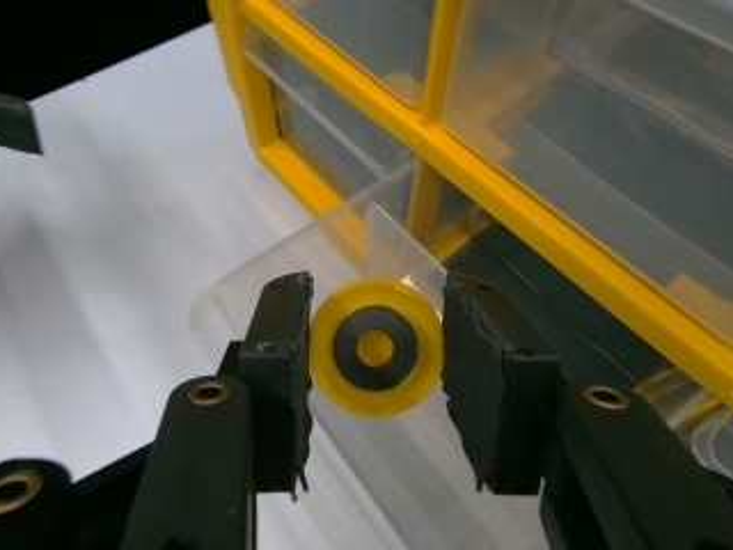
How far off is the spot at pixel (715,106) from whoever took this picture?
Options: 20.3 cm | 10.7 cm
10.7 cm
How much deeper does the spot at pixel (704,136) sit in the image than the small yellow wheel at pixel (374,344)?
2.2 cm.
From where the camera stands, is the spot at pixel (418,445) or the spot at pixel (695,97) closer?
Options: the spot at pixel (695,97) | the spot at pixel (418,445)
the spot at pixel (695,97)
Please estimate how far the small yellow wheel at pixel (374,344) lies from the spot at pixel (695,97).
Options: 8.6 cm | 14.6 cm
8.6 cm
